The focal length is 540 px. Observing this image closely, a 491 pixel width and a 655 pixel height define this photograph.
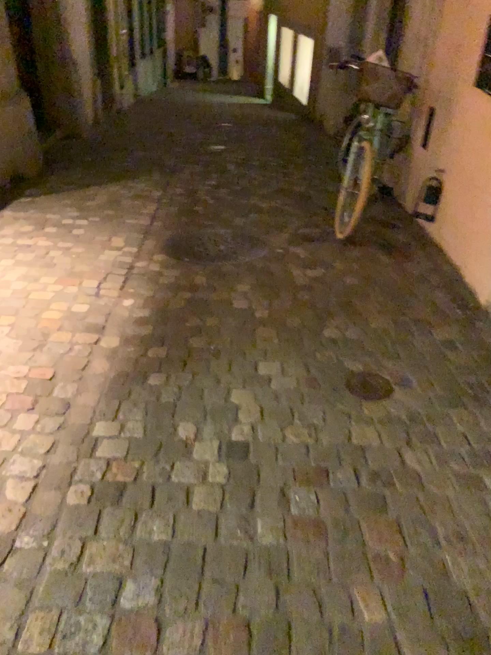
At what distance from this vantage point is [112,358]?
2.29 meters

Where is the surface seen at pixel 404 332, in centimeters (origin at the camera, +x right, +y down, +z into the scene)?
(75, 6, 256)

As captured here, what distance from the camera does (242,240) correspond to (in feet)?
12.1

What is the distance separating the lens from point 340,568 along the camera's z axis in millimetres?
1421

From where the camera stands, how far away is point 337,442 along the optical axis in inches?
73.3

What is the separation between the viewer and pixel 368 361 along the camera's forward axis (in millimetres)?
2334

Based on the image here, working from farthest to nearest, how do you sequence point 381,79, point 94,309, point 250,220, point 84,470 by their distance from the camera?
point 250,220
point 381,79
point 94,309
point 84,470

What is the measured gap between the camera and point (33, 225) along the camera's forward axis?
146 inches

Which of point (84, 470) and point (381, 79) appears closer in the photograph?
point (84, 470)

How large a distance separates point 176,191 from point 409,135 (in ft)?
6.42

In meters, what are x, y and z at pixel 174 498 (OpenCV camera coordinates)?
(-0.21, 0.53, 1.61)

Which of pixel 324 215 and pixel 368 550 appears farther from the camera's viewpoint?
pixel 324 215

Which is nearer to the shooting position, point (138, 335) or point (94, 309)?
point (138, 335)

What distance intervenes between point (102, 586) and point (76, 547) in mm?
146

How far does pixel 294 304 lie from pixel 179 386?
2.97 feet

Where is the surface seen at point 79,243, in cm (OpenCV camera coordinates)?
(-106, -49, 348)

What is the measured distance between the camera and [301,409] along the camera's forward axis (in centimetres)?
202

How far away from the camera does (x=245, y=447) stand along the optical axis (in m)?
1.82

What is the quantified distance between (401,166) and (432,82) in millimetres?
636

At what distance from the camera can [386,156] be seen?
14.1ft

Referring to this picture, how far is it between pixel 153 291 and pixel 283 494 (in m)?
1.54

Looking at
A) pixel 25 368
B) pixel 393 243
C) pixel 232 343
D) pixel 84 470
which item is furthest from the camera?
pixel 393 243

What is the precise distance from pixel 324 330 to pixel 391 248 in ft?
4.29
